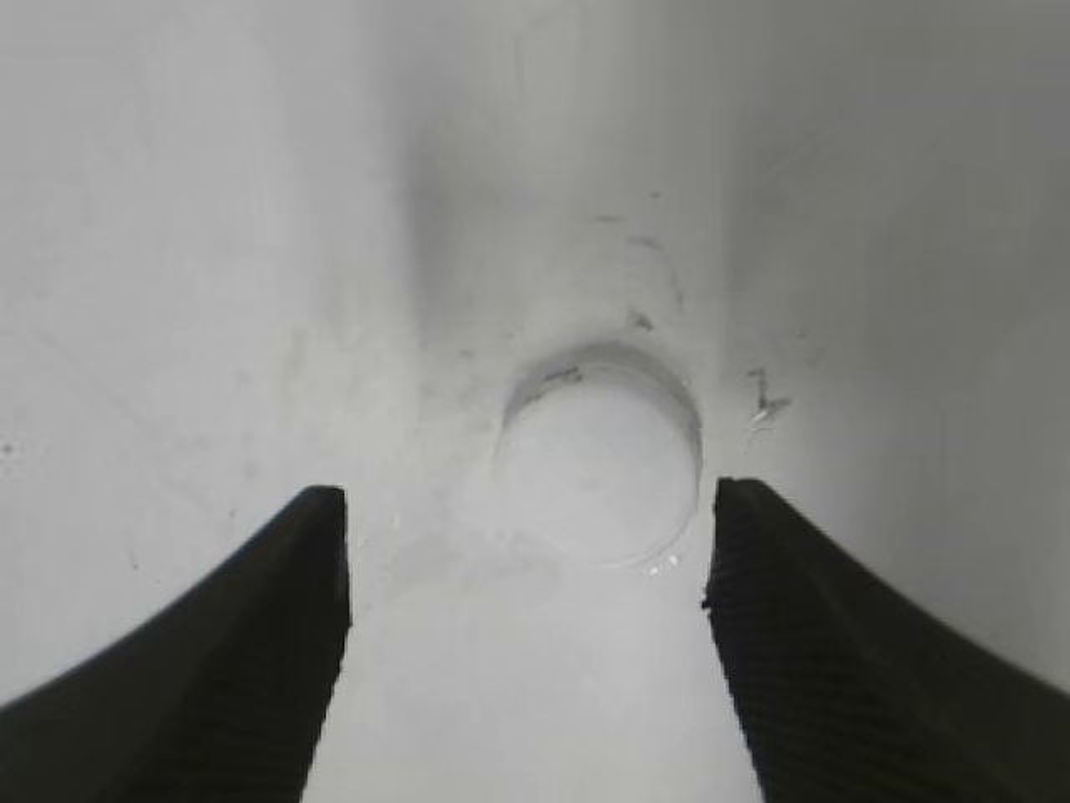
is the cap thinner than 0.02 m across
Answer yes or no.
No
Find the distance between the cap and the camera. Use meters. Leave out the unit.
0.152
